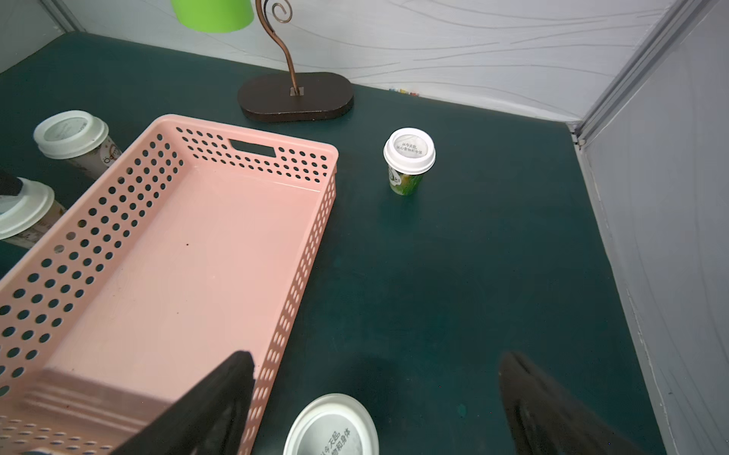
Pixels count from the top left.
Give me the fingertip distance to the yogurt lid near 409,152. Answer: Estimated at 30.3 centimeters.
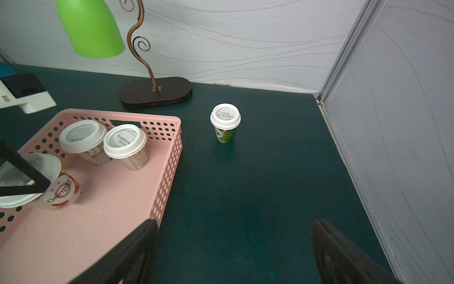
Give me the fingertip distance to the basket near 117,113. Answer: Estimated at 36.2 centimeters.
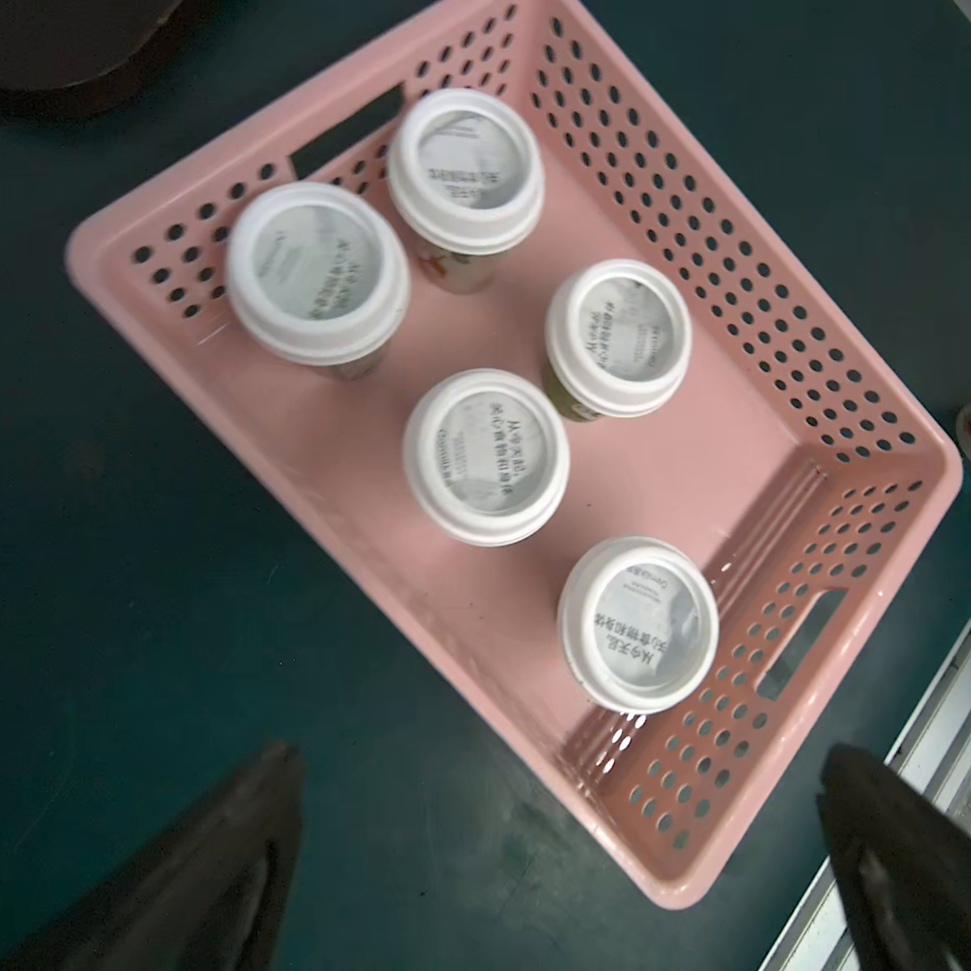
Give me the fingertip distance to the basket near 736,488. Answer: Estimated at 26.8 centimeters.
